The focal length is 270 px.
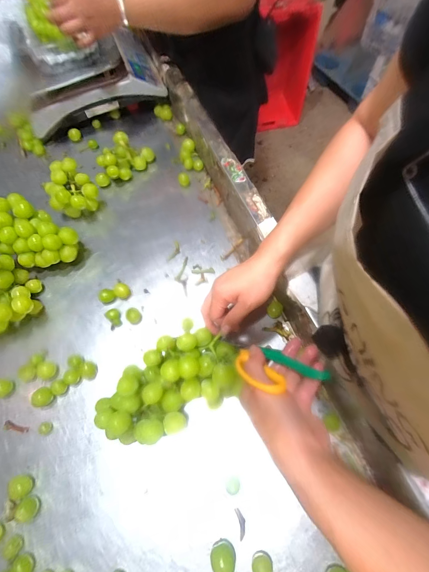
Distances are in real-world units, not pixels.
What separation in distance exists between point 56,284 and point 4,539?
346 mm

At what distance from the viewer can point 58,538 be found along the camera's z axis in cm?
33.8

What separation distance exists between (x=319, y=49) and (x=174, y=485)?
2564 millimetres

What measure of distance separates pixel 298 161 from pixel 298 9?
2.309 feet

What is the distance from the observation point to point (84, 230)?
0.54 metres

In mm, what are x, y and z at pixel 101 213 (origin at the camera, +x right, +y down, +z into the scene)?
(-237, -153, 563)

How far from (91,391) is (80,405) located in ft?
0.07

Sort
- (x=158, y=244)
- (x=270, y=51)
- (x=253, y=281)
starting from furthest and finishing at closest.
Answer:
(x=270, y=51) > (x=158, y=244) > (x=253, y=281)

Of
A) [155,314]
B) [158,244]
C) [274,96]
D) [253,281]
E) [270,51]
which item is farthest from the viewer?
[274,96]

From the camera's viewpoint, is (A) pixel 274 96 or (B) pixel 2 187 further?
(A) pixel 274 96

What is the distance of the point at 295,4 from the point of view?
1.17 metres

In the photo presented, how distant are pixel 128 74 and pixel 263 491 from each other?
0.80 m

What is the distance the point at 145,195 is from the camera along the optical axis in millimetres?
571

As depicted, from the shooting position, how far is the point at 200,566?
1.055 ft

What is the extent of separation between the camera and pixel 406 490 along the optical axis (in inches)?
11.24

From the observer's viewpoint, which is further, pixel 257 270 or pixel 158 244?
pixel 158 244

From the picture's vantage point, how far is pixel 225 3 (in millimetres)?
467

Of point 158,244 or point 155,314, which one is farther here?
point 158,244

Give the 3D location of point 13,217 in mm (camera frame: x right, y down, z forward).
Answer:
(-331, -113, 444)

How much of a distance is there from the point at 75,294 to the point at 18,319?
0.299ft

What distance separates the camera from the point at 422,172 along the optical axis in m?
0.15

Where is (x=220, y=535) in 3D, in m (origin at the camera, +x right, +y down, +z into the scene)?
(0.007, 0.297, 0.333)

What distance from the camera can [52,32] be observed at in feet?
1.70
